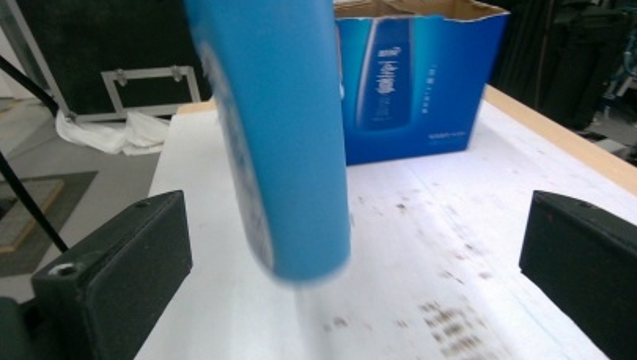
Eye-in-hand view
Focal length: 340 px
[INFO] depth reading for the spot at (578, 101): 172 centimetres
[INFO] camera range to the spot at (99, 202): 147 centimetres
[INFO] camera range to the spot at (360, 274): 28 centimetres
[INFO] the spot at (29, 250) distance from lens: 123 centimetres
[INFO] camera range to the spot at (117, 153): 180 centimetres
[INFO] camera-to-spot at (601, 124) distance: 180 centimetres
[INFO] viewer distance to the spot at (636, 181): 37 centimetres
